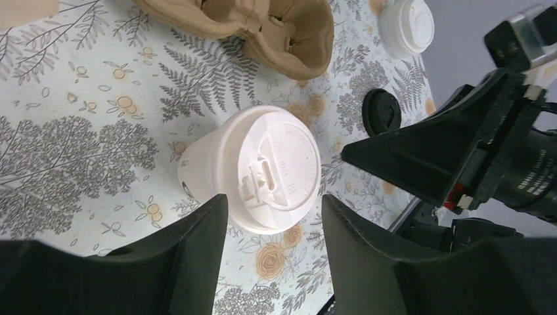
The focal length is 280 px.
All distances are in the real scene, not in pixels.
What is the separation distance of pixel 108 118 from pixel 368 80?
37.3 centimetres

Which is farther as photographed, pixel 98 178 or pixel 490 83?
pixel 98 178

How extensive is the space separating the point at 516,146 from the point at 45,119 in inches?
13.04

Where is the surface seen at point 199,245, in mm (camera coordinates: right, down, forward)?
(-27, 29, 94)

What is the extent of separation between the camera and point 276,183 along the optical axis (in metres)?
0.185

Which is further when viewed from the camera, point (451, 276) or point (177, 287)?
point (177, 287)

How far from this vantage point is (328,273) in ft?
1.259

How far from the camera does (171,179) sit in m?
0.263

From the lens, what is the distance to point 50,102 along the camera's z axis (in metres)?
0.210

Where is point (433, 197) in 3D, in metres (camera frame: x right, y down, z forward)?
(0.113, 0.027, 0.206)

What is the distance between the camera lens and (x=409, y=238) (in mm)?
475

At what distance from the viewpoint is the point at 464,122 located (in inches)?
7.79

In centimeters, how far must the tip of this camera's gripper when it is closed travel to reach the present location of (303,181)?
5.5

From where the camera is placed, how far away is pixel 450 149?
0.664ft

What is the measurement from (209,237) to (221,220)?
0.024 m

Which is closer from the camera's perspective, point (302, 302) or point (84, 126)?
point (84, 126)

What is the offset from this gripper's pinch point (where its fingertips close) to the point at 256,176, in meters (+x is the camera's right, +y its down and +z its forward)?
(-0.012, -0.009, 0.023)

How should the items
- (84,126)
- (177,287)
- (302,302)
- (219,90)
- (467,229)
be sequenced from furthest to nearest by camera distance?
(467,229) → (302,302) → (219,90) → (84,126) → (177,287)

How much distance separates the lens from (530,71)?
0.684 ft

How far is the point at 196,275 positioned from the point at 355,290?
0.051 meters

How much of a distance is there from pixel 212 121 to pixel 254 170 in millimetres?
138

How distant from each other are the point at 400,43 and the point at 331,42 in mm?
210

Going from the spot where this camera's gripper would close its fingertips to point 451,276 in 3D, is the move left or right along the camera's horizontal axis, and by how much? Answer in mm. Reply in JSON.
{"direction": "right", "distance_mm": 30}

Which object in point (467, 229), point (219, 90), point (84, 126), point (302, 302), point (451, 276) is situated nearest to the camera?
point (451, 276)

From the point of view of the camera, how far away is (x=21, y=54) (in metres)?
0.202

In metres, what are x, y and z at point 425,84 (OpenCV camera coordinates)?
(0.297, -0.154, 0.573)

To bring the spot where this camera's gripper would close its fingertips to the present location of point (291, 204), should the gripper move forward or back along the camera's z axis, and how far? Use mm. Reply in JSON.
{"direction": "forward", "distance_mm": 44}
